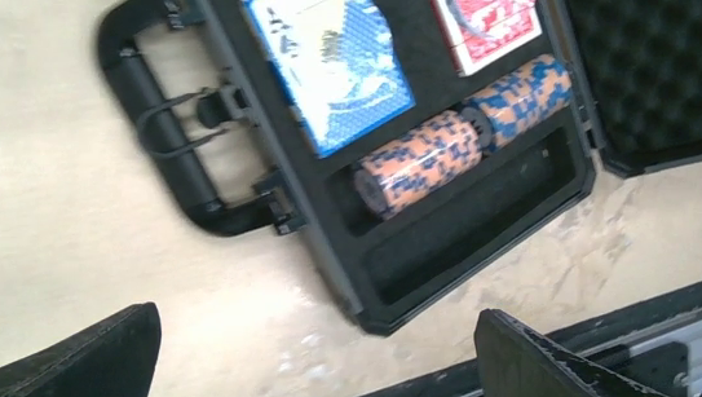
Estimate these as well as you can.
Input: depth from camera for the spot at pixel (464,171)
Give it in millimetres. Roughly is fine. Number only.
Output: 355
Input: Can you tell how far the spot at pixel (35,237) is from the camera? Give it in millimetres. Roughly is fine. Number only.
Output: 305
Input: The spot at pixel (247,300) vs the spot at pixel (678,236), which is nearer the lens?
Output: spot at pixel (247,300)
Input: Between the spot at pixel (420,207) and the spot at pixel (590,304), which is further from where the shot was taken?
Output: spot at pixel (590,304)
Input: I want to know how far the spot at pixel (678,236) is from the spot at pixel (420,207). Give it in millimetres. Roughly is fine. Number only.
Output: 331
